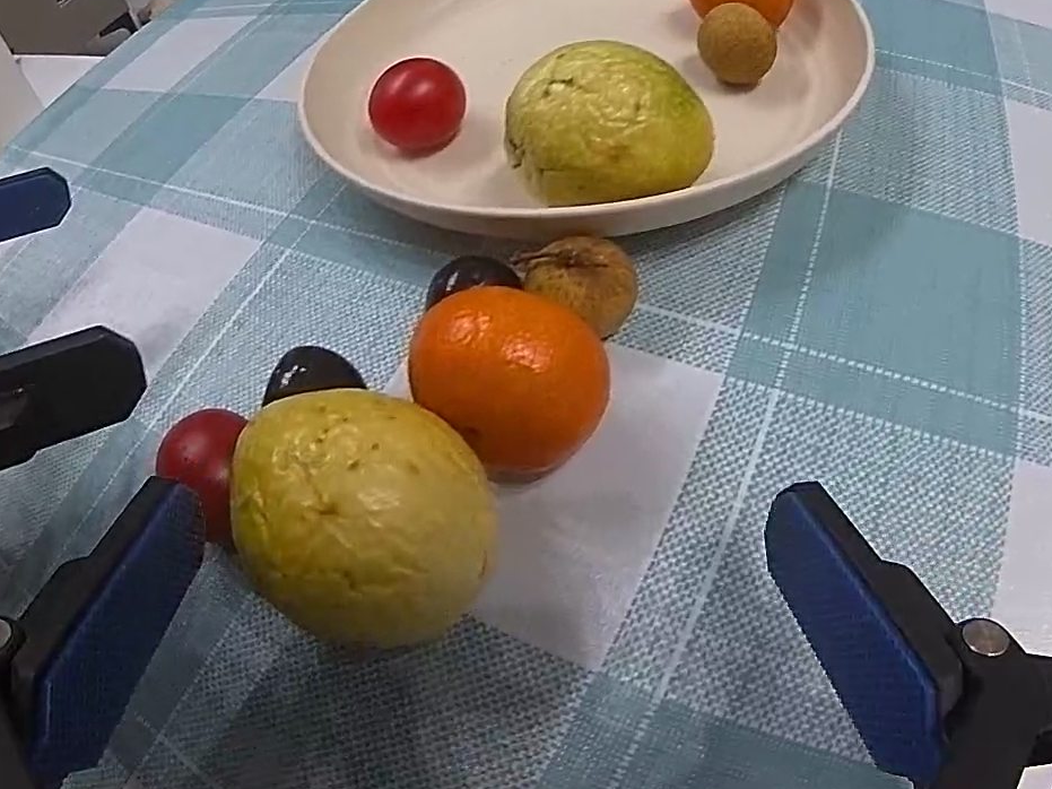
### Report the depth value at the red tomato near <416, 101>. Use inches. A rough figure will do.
about 9 inches

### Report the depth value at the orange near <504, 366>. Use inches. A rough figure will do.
about 5 inches

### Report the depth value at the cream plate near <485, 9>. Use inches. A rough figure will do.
about 12 inches

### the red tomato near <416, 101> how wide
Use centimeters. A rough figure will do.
about 3 centimeters

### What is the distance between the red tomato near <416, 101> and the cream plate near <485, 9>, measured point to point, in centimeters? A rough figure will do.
about 10 centimeters

